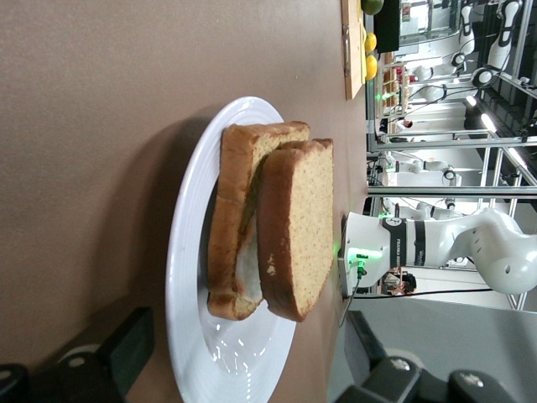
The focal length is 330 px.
- Does the ray from the fingers go within 3 centimetres of the slice beneath seen at (237, 218)? Answer in JSON.
- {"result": false}
- How far ahead of the fingertips is the top slice seen at (295, 225), measured along the gripper's pointing direction in centimetres? Answer in JSON.
- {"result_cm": 2.1}
- need to line up on the top slice seen at (295, 225), how much each way
(in centimetres) Answer in JSON. Use signs: + is right and up.
- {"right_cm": 2.4, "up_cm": 4.9}
- Give the depth of the slice beneath seen at (237, 218) relative to the camera. (in centimetres) Answer in JSON.
- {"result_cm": 18.7}
